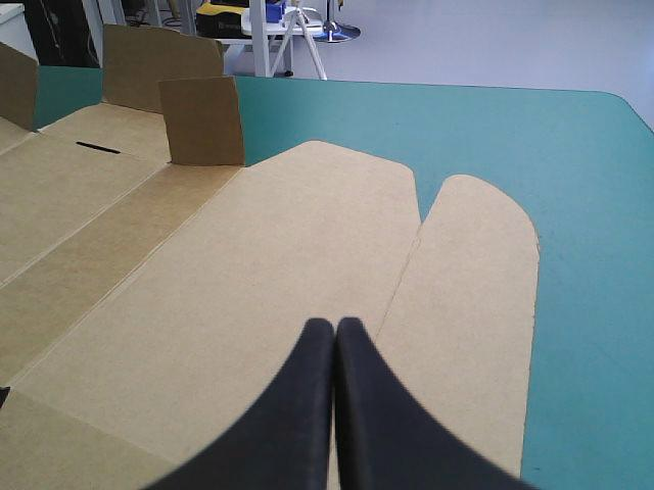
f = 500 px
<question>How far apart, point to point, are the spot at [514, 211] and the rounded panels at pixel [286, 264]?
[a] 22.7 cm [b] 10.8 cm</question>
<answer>a</answer>
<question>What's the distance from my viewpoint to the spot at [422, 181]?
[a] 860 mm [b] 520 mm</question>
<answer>b</answer>
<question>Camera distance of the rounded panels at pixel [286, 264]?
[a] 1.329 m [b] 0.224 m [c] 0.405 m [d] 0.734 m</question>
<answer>c</answer>
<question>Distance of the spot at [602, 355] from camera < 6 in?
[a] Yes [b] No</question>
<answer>b</answer>
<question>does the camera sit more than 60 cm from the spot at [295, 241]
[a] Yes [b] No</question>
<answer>b</answer>
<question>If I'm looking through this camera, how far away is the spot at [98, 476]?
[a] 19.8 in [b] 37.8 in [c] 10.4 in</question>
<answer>c</answer>
